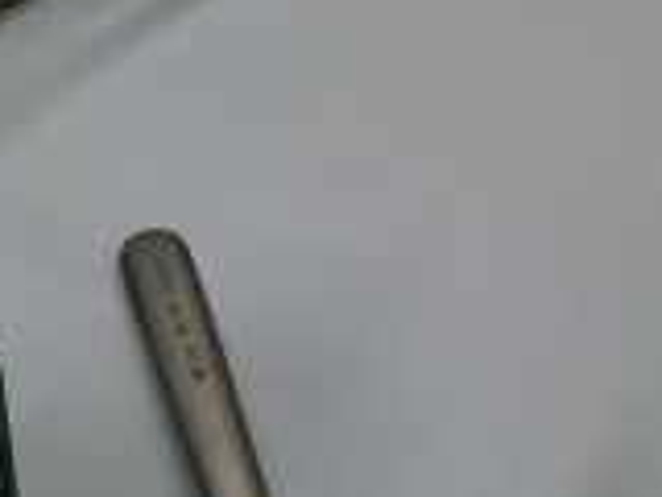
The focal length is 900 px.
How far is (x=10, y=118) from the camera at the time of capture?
198 mm

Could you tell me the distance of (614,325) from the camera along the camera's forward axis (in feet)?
0.565

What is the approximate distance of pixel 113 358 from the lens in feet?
0.517

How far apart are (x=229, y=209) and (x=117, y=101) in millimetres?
41

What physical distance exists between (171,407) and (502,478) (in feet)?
0.186

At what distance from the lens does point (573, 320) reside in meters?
0.172

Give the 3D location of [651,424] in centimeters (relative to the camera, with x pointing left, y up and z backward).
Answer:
(-5.8, -3.2, -15.7)

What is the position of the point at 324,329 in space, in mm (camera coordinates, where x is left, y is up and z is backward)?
(1, -15, -166)

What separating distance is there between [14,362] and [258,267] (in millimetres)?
47

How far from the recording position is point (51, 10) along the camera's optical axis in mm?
224

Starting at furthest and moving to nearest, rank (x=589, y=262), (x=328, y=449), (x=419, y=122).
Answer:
(x=419, y=122) > (x=589, y=262) > (x=328, y=449)

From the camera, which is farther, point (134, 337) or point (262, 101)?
point (262, 101)

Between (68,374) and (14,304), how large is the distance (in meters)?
0.019

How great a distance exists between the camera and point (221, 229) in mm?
180

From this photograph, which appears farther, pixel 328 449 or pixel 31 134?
pixel 31 134

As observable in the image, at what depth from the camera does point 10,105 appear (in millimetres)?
200

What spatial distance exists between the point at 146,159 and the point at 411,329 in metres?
0.068

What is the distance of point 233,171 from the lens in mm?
192

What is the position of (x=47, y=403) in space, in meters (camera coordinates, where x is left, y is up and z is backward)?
(0.047, -0.026, -0.150)

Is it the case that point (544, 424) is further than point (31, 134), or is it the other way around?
point (31, 134)

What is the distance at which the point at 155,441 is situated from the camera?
147 millimetres

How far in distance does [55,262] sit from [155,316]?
0.078 ft

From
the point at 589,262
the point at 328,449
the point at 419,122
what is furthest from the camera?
the point at 419,122
